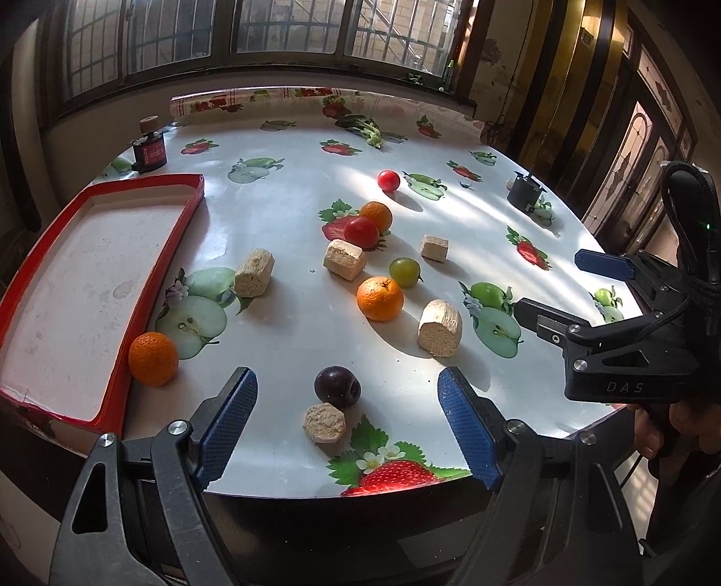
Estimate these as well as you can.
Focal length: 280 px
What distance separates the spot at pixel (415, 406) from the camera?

17.6 cm

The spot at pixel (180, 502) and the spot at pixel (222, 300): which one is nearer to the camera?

the spot at pixel (180, 502)

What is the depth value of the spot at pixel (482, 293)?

26.3 cm

